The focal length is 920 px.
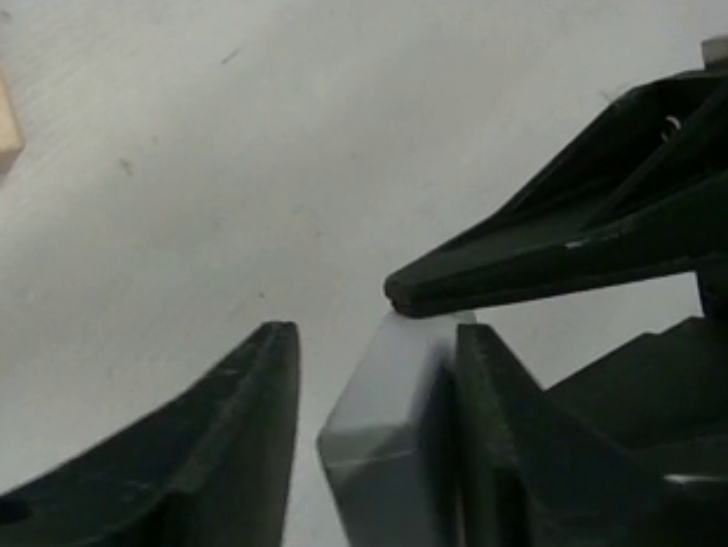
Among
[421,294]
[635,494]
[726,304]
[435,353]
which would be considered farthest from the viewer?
[726,304]

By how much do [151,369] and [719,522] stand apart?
321 mm

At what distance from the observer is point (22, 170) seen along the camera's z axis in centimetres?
33.0

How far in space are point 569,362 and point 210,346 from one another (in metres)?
0.175

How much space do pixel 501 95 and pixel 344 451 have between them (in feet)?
1.130

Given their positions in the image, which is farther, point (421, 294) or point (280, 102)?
point (280, 102)

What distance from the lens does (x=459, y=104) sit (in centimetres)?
42.9

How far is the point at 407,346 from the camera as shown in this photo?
0.153 m

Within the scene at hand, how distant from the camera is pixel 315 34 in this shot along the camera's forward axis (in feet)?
1.305

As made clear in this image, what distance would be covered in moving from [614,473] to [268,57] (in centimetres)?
32.7

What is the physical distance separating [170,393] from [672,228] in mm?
218

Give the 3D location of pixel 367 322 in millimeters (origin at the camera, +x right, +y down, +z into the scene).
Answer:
(2, 20, 387)

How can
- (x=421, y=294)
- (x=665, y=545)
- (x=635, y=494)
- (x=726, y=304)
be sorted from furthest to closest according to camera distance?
(x=726, y=304)
(x=421, y=294)
(x=635, y=494)
(x=665, y=545)

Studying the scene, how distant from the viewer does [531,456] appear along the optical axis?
88 mm

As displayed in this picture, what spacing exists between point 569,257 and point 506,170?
261 millimetres

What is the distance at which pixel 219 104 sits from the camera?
14.59 inches

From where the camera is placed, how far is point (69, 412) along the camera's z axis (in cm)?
32.4

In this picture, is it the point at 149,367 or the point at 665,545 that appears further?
the point at 149,367

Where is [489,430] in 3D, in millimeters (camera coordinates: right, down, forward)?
(14, 17, 99)

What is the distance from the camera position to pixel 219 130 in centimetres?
36.8

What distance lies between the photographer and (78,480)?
0.084m

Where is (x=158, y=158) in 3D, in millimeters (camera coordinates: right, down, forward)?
(-78, -44, 355)

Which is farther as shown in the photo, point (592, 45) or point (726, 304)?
point (592, 45)
